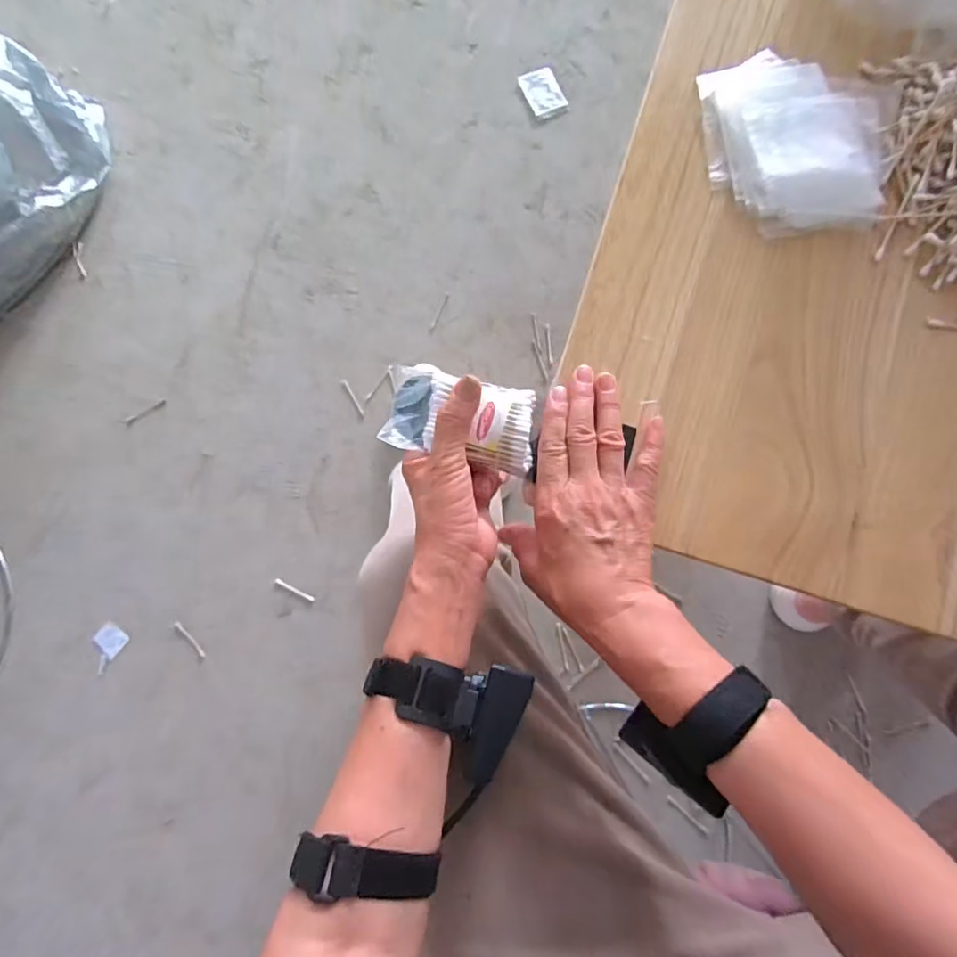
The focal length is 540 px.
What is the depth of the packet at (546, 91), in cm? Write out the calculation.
Endpoints: (530, 71), (554, 117)
Actual size ~ 9.7 cm
Size in pixels = sqrt((554 - 530)**2 + (117 - 71)**2) = 52 px
Depth = focal length * actual size / size in pixels = 540 * 9.7 / 52 = 100.7 cm
